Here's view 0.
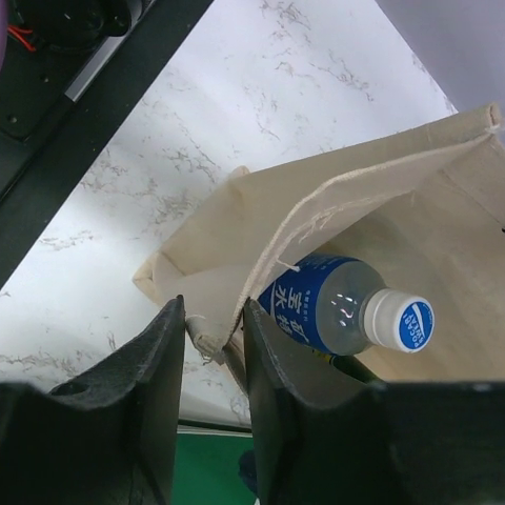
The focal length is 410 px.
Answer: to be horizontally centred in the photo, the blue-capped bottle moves left.
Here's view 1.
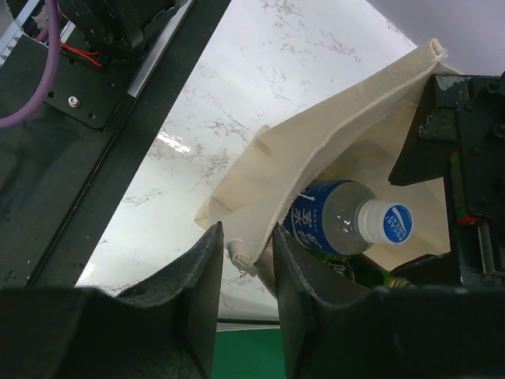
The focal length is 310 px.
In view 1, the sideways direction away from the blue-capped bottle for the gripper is left.
